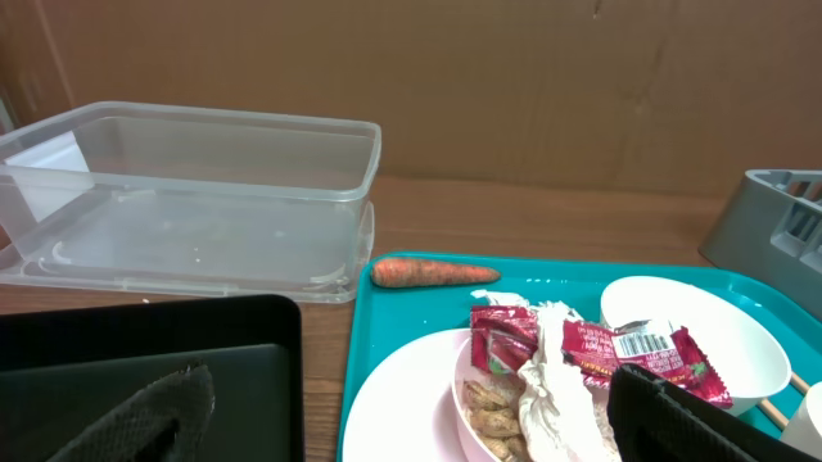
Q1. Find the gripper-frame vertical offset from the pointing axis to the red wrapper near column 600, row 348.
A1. In the end effector's frame, the vertical correction needed to align with the red wrapper near column 600, row 348 is 108 millimetres down.

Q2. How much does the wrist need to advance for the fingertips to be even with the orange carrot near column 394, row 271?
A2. Around 245 millimetres forward.

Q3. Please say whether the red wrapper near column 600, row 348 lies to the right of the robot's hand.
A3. yes

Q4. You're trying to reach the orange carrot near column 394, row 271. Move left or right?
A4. Easy: left.

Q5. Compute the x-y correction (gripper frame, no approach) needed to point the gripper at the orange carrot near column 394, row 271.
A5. It's 15 millimetres left and 120 millimetres down in the gripper's frame.

